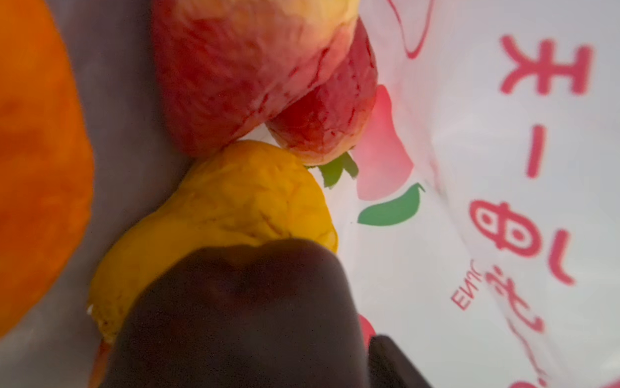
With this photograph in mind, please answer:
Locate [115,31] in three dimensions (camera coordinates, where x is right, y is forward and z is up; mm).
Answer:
(-47, 71, 36)

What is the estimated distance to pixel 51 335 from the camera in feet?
0.32

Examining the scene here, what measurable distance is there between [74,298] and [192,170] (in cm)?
5.3

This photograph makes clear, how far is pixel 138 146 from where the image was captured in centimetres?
9.5

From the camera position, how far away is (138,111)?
0.09 meters

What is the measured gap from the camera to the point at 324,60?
0.08 meters

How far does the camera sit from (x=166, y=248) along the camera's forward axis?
9.3 cm

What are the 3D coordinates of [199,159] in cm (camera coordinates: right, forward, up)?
(-3.8, 10.9, 1.1)

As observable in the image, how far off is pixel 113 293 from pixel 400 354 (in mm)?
80

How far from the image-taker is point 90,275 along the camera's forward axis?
100mm

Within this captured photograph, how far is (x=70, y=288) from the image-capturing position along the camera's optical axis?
0.10 meters

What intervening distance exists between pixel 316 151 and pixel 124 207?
0.07m

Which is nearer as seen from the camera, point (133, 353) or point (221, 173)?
point (133, 353)

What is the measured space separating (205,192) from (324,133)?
5.0cm

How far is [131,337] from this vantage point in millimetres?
73

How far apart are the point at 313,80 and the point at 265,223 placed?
4.1 cm

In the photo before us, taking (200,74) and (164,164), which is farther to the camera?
(164,164)

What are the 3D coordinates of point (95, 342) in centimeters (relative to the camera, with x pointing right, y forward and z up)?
(-8.1, 11.8, -5.2)

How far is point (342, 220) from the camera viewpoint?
170mm
